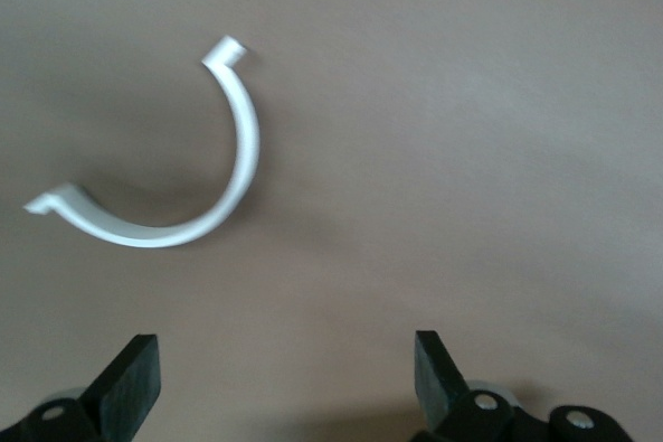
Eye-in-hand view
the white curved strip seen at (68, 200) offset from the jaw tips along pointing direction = 16 cm
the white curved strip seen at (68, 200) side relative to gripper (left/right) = left
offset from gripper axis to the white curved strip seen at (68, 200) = left: 17 cm, then up: 3 cm
